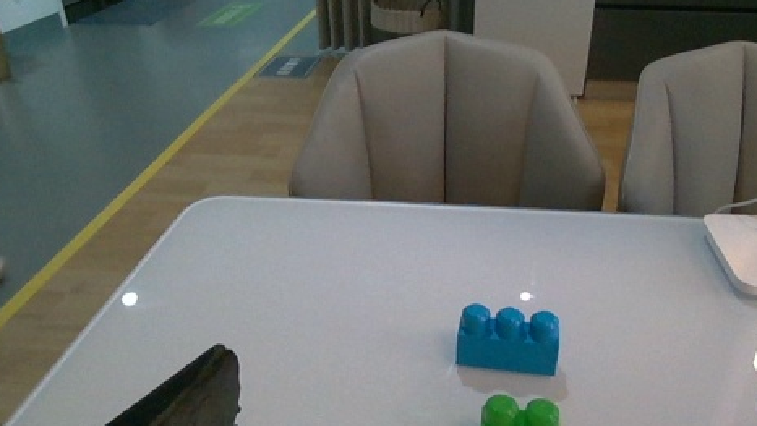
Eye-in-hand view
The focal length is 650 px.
How long is it, the blue brick near 501,342? I need it in inches. Use a full sentence.
Answer:
Physically, the blue brick near 501,342 is about 3.6 in in length.
Can you tell how far the blue brick near 501,342 is from the camera? I need it in inches. Use a full sentence.
Answer:
The blue brick near 501,342 is at a depth of 23.6 in.
